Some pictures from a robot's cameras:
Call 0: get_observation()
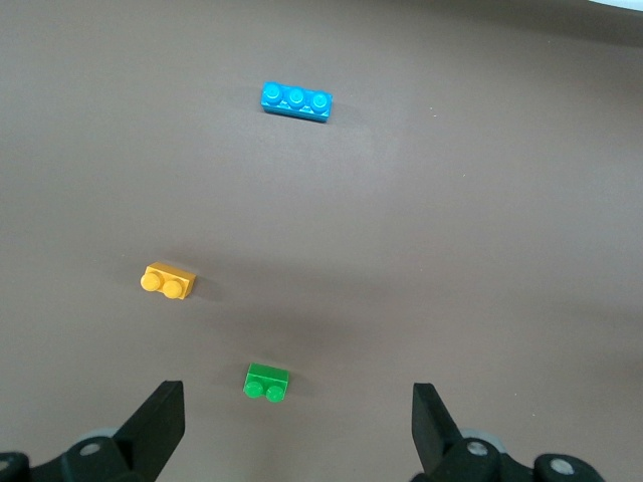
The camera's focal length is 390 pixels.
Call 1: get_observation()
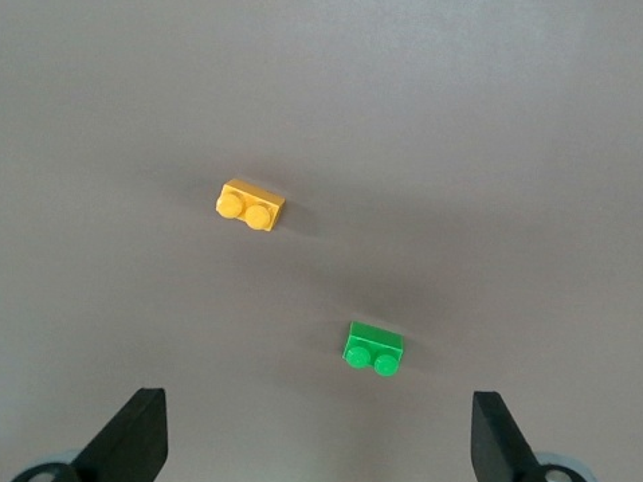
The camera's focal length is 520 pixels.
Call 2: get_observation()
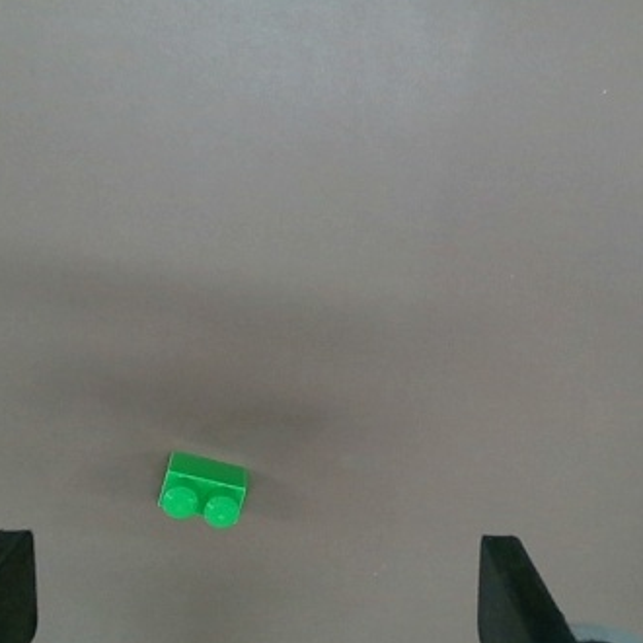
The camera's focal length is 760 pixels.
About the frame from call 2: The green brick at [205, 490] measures 1.8 inches across.
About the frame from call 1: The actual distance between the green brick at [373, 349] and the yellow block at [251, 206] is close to 8.2 inches.
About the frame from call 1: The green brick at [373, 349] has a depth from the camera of 22.8 inches.
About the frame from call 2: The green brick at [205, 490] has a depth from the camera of 22.7 inches.
